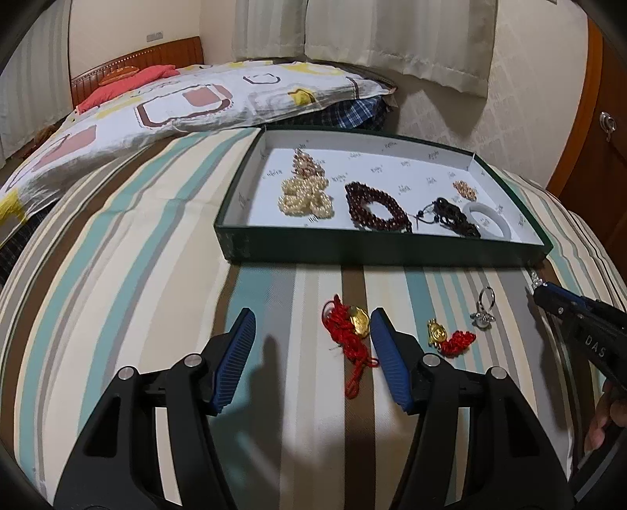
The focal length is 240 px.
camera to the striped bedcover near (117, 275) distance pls 15.6 cm
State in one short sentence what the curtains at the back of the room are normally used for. They are used to cover windows and block light or give privacy.
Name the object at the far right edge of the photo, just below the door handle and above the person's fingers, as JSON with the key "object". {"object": "black robot gripper"}
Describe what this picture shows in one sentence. A robot gripper reaches over a striped cloth where small red and gold trinkets lie in front of a shallow box of jewelry, with another bed and curtains in the background.
